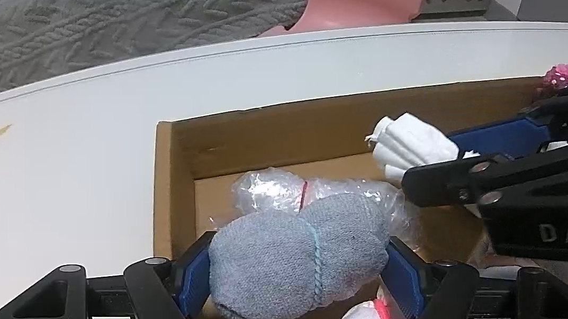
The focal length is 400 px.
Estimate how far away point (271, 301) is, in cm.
11.7
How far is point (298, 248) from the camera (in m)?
0.12
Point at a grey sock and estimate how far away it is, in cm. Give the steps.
Location: (280, 265)
Edge pixels: (209, 282), (386, 243)
Size in pixels = √((386 - 209)² + (282 - 243)²) = 181 px
Actual size ≈ 5.9 cm
Depth = focal length · actual size / size in pixels = 400 · 5.9 / 181 = 13.0 cm
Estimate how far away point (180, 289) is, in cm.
10.0
